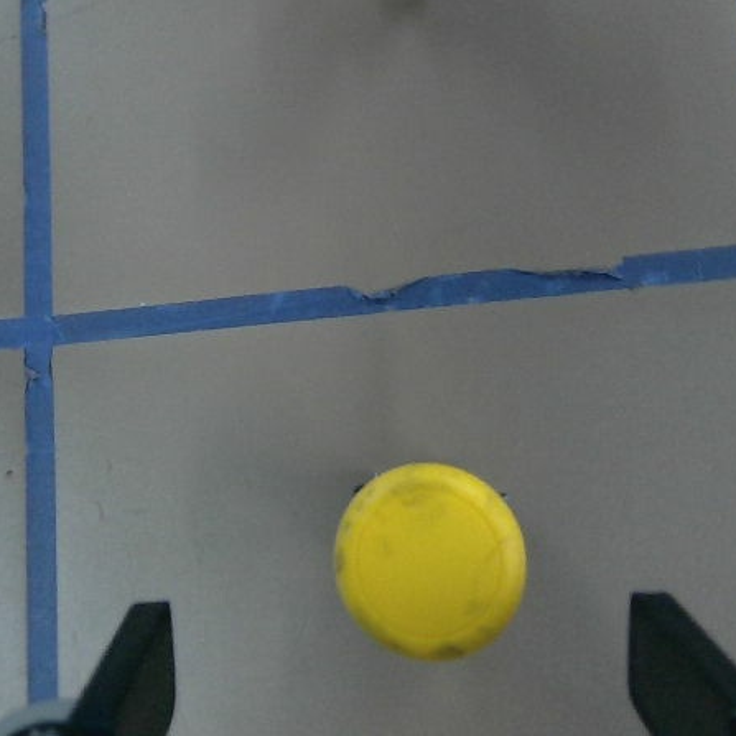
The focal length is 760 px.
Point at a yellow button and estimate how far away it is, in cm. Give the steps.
Position in the image: (428, 555)
Endpoints: (430, 463), (430, 659)
Size in the image = 659 − 463 = 196 px
Physical size ≈ 3.8 cm
Depth = focal length × physical size ÷ size in the image = 760 × 3.8 ÷ 196 = 14.7 cm
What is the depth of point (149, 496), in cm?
23.9
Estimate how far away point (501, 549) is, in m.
0.15
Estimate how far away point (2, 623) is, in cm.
24.0
